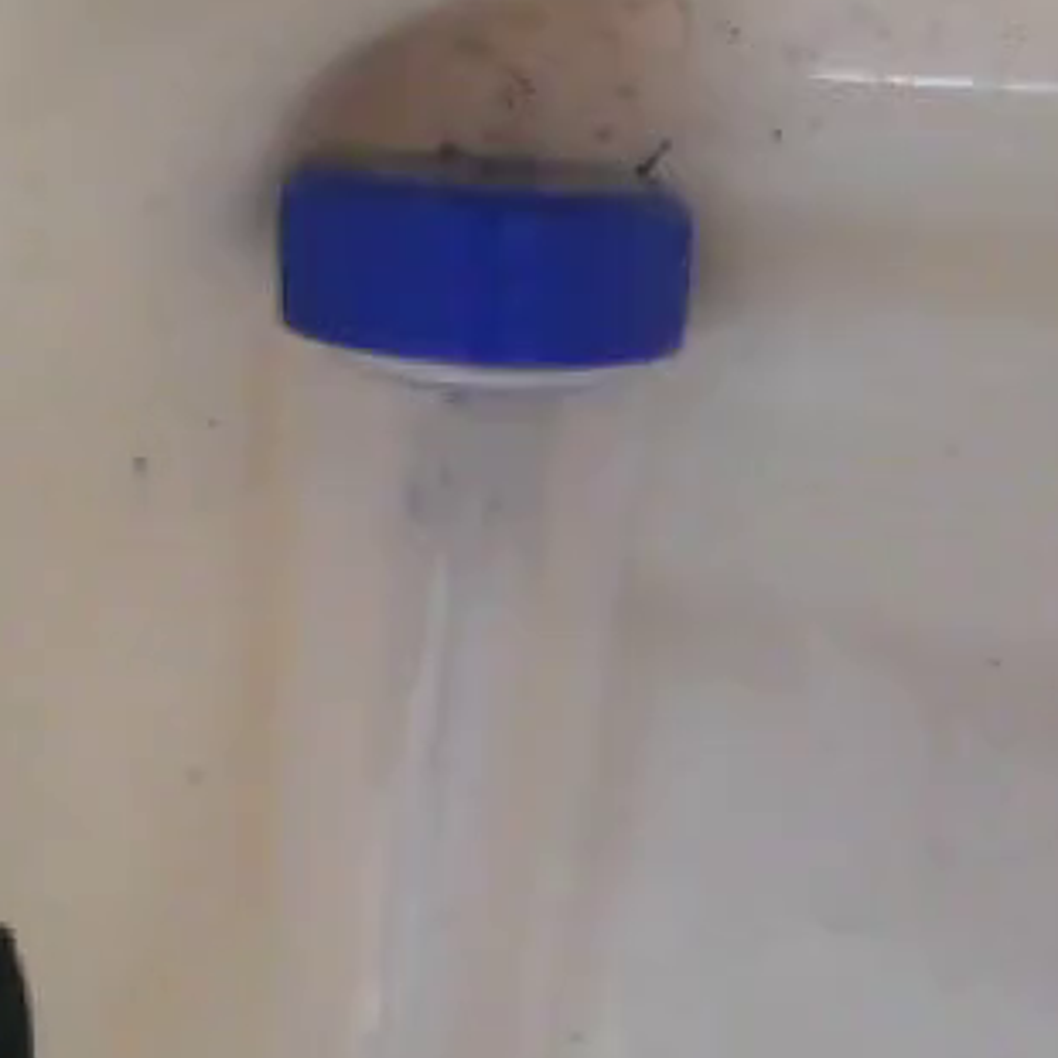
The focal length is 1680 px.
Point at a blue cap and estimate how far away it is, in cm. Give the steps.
Location: (482, 264)
Edges: (280, 243), (688, 282)
Size in the image = √((688 − 280)² + (282 − 243)²) = 410 px
Actual size ≈ 3.2 cm
Depth = focal length × actual size / size in the image = 1680 × 3.2 / 410 = 13.1 cm
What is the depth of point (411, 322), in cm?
12.5
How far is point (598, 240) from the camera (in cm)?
12.6
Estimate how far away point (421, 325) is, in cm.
12.5
